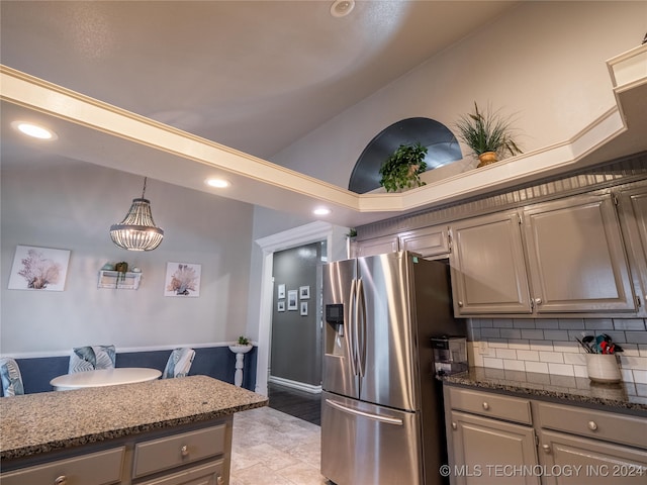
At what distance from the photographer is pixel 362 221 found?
3104 mm

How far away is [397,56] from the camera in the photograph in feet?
10.2

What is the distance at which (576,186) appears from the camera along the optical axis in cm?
197

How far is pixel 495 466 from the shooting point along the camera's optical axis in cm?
183

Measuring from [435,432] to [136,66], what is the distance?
3.92 metres

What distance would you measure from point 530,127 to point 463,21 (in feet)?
3.85

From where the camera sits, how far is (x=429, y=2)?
8.30 feet

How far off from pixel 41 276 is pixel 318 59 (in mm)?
4079

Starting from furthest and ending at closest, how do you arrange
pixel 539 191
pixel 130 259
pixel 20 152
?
1. pixel 130 259
2. pixel 20 152
3. pixel 539 191

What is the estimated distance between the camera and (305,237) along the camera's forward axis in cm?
438

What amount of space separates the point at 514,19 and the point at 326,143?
2344 mm

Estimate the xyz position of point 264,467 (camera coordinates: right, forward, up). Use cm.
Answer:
(-53, 278, -202)

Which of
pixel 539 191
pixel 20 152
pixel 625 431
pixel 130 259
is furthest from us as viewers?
pixel 130 259

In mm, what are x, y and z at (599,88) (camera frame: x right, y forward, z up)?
(1902, 2137, 1060)

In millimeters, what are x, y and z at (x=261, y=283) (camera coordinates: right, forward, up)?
(-1043, 5211, -687)

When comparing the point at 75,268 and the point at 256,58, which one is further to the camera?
the point at 75,268

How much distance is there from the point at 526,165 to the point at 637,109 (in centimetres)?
67

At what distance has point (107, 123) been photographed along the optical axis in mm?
1612

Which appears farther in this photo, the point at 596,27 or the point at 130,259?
the point at 130,259

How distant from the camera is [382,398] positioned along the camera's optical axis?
7.15ft

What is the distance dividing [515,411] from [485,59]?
2836mm

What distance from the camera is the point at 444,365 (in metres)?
2.21

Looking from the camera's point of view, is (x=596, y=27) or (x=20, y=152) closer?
(x=596, y=27)
